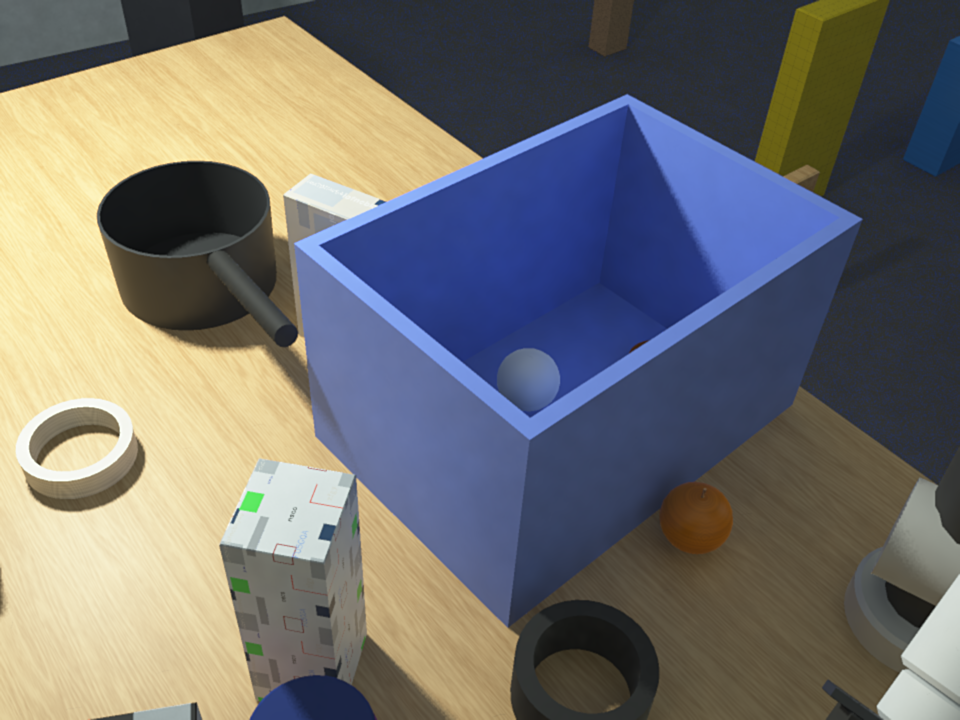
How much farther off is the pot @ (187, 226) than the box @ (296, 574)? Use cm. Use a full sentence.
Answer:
The pot @ (187, 226) sits deeper in the scene than the box @ (296, 574), by 51.2 centimeters.
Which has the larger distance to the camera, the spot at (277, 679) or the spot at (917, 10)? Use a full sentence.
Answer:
Of the spot at (277, 679) and the spot at (917, 10), the more remote from the camera is the spot at (917, 10).
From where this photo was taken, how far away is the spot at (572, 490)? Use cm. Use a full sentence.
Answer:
Judging by eye, the spot at (572, 490) is 70.5 centimeters from the camera.
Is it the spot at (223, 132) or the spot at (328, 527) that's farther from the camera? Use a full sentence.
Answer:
Between the spot at (223, 132) and the spot at (328, 527), the more distant from the lens is the spot at (223, 132).
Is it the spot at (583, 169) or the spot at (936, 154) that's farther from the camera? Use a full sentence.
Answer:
Of the spot at (583, 169) and the spot at (936, 154), the more remote from the camera is the spot at (936, 154).
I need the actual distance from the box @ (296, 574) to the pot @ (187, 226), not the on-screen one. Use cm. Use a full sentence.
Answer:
Measured in 3D, the distance from the box @ (296, 574) to the pot @ (187, 226) is 62.2 centimeters.
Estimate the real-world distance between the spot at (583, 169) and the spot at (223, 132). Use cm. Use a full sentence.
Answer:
From the spot at (583, 169) to the spot at (223, 132) it is 56.0 centimeters.
